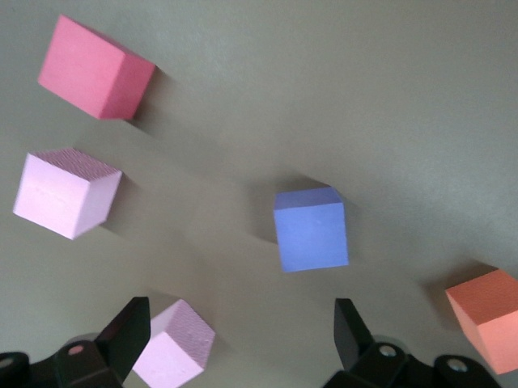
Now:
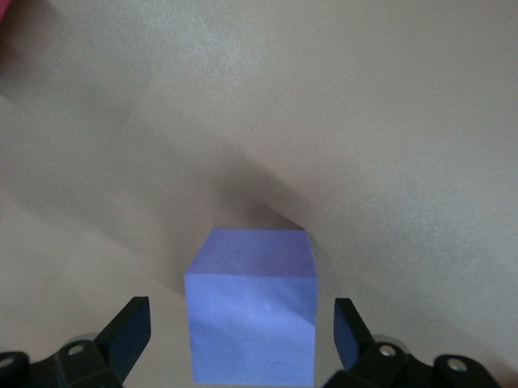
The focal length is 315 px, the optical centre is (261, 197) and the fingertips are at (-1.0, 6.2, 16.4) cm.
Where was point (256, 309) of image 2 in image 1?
[312, 224]
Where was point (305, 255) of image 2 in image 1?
[334, 195]
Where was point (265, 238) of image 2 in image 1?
[310, 192]
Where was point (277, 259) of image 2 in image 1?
[319, 199]
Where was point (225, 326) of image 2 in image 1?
[297, 236]
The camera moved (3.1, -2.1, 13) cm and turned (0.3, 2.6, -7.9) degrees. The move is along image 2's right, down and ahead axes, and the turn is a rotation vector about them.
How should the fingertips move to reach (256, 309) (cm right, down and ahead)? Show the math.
In image 1: (312, 224)
Lens distortion: small
With the camera's turn undone = (312, 224) rotated by (-0.3, -2.6, 7.9) degrees = (293, 231)
Disparity in y = 231 - 309 = -78 px
Pixels from centre = 231 - 197 = 34 px
Depth = (focal length · move down - pixels from centre · move ahead) / disparity = (315 · (-2.1) - 34 · 13) / (-78) = (-661.5 - 442) / (-78) = -1103.5 / (-78) = 14.1 cm
Right of the camera = (x - centre x) · depth / focal length = (256 - 261) · 14.1 / 315 = -0.2 cm
Down from the camera = (y - centre y) · depth / focal length = (309 - 197) · 14.1 / 315 = 5.0 cm
Offset = (right, down, depth) - fingertips = (-0.2, 5.0, 14.1) - (-1.0, 6.2, 16.4) = (0.8, -1.2, -2.3) cm
Between the fingers? maybe
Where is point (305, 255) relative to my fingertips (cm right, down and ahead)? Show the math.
In image 1: (334, 195)
Lens distortion: small
With the camera's turn undone = (334, 195) rotated by (-0.3, -2.6, 7.9) degrees = (319, 206)
Disparity in y = 206 - 255 = -49 px
Pixels from centre = 206 - 197 = 9 px
Depth = (focal length · move down - pixels from centre · move ahead) / disparity = (315 · (-2.1) - 9 · 13) / (-49) = (-661.5 - 117) / (-49) = -778.5 / (-49) = 15.9 cm
Right of the camera = (x - centre x) · depth / focal length = (305 - 261) · 15.9 / 315 = 2.2 cm
Down from the camera = (y - centre y) · depth / focal length = (255 - 197) · 15.9 / 315 = 2.9 cm
Offset = (right, down, depth) - fingertips = (2.2, 2.9, 15.9) - (-1.0, 6.2, 16.4) = (3.2, -3.3, -0.5) cm
Between the fingers? no
